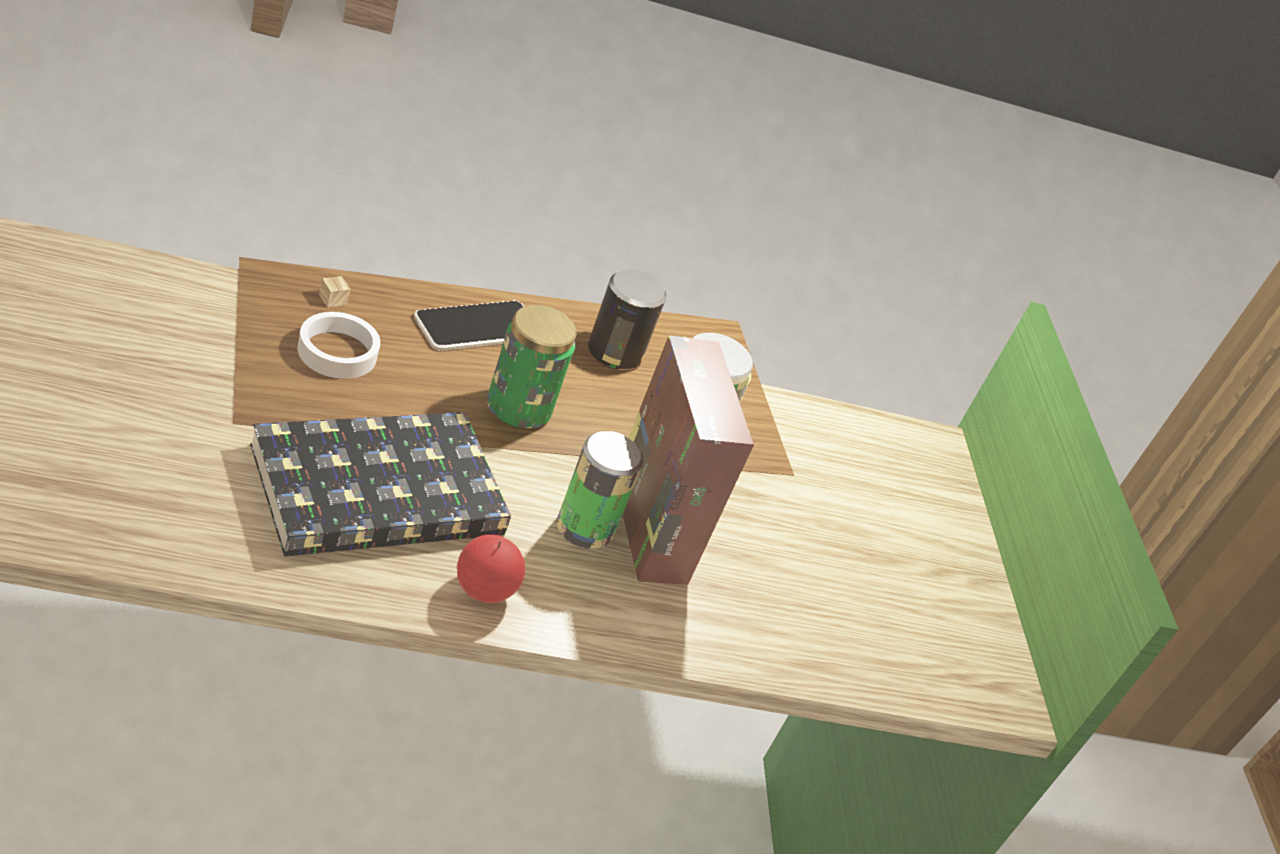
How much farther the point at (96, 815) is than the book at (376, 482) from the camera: 0.52 meters.
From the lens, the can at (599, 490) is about 1.49 meters away.
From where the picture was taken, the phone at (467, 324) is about 1.77 meters away.
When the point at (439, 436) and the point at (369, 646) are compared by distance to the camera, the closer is the point at (439, 436).
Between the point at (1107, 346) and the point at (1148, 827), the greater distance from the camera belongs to the point at (1107, 346).
